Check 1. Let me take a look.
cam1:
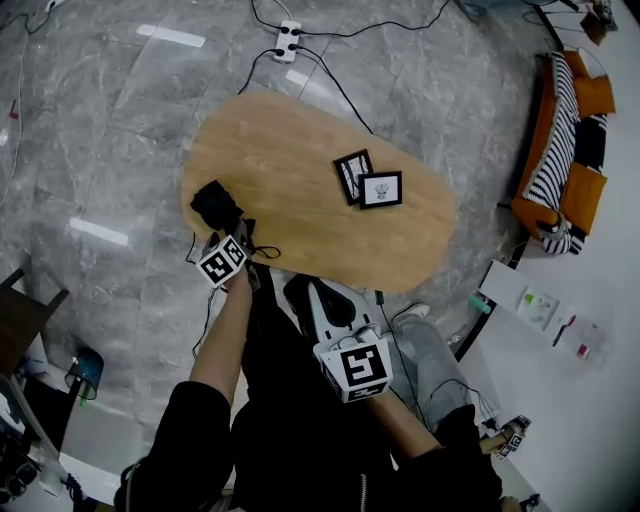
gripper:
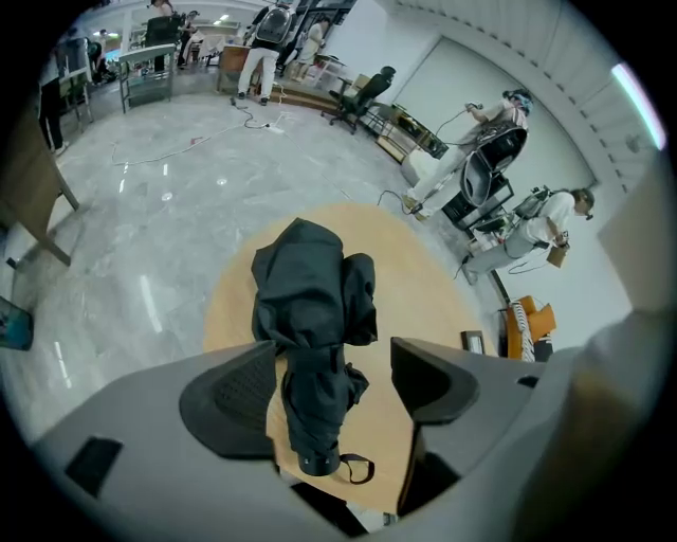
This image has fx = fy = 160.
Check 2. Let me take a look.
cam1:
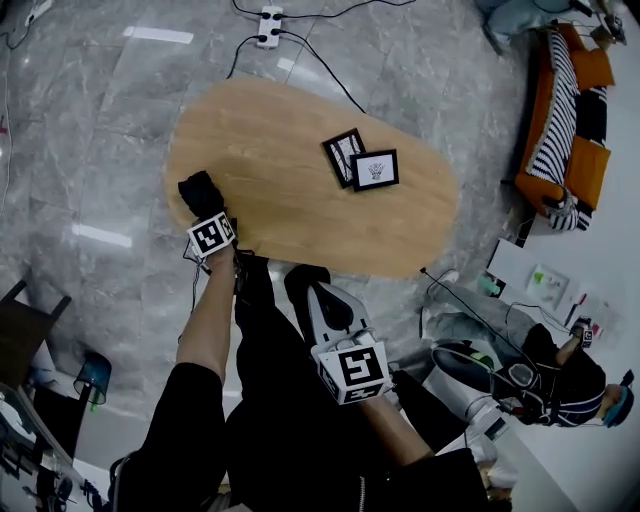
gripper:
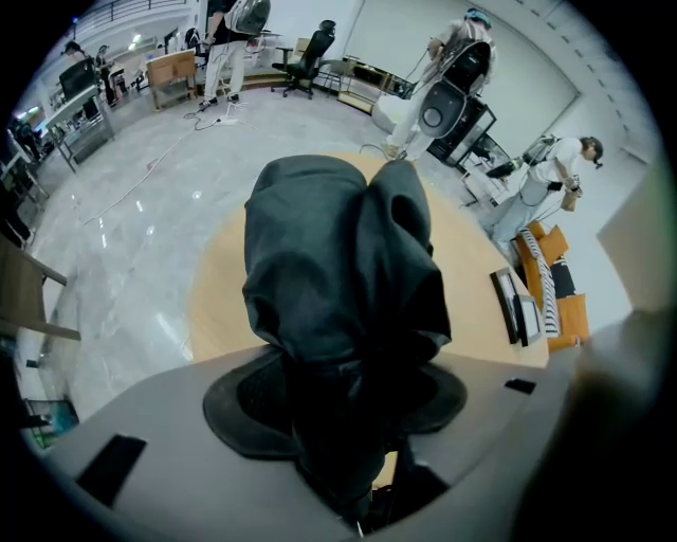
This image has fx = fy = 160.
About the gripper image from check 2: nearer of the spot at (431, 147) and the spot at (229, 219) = spot at (229, 219)
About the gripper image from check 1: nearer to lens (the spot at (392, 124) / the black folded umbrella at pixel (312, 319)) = black folded umbrella at pixel (312, 319)
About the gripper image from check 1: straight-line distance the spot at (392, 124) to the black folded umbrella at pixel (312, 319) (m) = 3.324
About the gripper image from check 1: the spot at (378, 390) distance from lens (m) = 0.171
